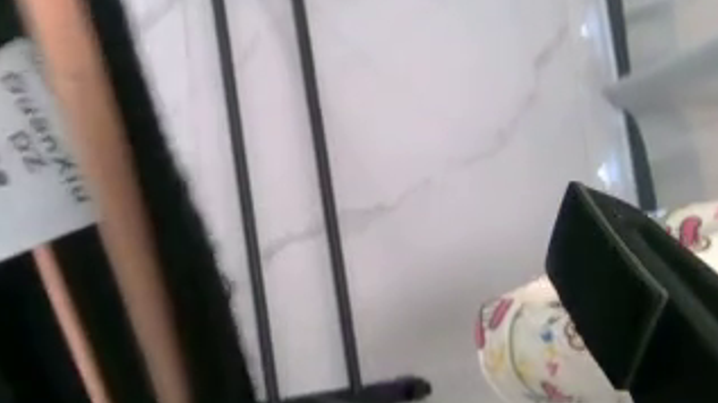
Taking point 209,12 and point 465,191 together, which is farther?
point 465,191

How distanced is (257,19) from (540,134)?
23.49 inches

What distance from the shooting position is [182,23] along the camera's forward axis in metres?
1.131

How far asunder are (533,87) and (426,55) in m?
0.241

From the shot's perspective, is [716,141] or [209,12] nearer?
[209,12]

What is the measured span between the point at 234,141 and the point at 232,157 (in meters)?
0.026

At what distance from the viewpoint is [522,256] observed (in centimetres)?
140.7

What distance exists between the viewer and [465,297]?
1.329m

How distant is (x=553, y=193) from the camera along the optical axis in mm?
1477

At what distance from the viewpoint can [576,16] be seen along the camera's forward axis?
1.578m

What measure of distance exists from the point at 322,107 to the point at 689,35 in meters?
0.738

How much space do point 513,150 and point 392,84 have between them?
0.273m

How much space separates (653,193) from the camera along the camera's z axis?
61.04 inches

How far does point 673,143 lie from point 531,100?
11.33 inches

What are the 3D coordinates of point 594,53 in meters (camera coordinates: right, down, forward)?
(0.459, -0.295, 1.585)

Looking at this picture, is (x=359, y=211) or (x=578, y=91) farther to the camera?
(x=578, y=91)

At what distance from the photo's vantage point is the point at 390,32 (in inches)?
52.72

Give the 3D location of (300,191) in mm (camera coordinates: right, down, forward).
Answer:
(-97, -16, 1190)

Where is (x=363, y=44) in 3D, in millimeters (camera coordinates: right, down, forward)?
(3, -272, 1306)

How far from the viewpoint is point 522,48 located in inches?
58.68

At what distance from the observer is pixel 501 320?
22.21 inches
